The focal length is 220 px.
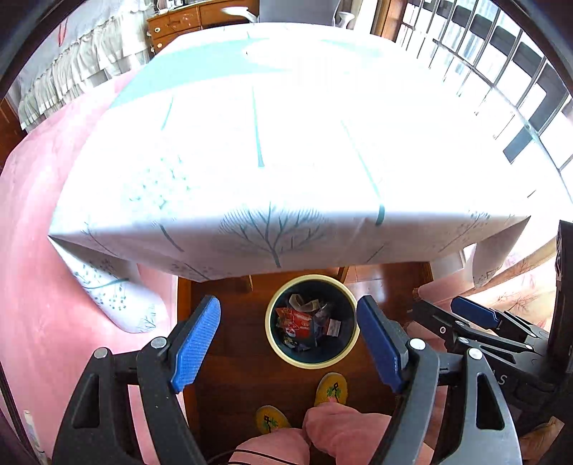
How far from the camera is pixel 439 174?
17.4cm

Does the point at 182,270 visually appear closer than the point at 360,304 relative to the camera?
No

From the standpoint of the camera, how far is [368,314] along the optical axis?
9.9 centimetres

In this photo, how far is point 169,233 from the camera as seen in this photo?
152 mm

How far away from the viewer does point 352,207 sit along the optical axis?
15.5 centimetres

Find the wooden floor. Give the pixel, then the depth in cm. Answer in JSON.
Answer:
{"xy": [229, 379], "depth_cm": 64.8}

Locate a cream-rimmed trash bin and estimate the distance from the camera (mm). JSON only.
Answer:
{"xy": [273, 345], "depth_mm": 482}

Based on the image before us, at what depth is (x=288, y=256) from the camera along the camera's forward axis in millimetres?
217

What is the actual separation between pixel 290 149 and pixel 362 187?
66 mm

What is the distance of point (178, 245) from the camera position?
17.2 cm

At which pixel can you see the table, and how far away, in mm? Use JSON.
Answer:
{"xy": [286, 142], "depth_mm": 173}

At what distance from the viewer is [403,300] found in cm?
78.0

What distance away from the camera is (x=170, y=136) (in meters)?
0.176

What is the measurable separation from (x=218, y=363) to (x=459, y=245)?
772 millimetres

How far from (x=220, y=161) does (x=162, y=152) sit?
63 mm

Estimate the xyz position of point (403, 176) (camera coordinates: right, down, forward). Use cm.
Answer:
(10.4, -5.7, 16.8)

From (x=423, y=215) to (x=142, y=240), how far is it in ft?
0.787

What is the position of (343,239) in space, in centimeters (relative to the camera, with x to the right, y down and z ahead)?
(5.0, -0.3, 18.6)

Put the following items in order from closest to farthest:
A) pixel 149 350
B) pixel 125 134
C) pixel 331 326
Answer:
pixel 149 350 → pixel 125 134 → pixel 331 326

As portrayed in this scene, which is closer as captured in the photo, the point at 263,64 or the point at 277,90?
the point at 277,90
